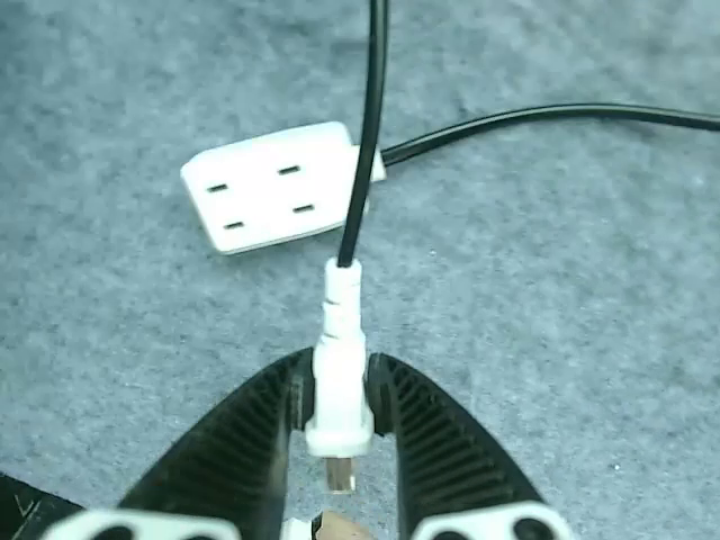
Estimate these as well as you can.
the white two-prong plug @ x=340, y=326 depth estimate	121 mm
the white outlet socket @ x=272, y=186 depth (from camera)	145 mm
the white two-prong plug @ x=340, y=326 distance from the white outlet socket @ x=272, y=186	49 mm
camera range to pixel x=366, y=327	187 mm
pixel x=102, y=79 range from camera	152 mm
